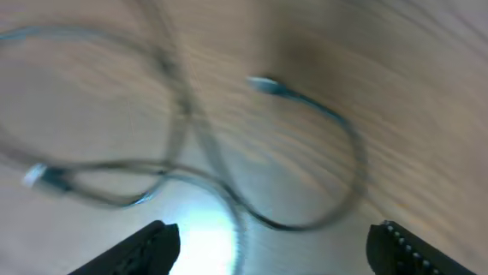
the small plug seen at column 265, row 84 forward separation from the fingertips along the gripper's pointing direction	20.3 cm
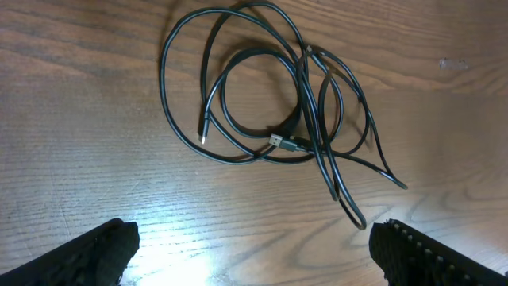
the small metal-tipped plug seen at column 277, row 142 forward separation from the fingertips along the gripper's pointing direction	17.9 cm
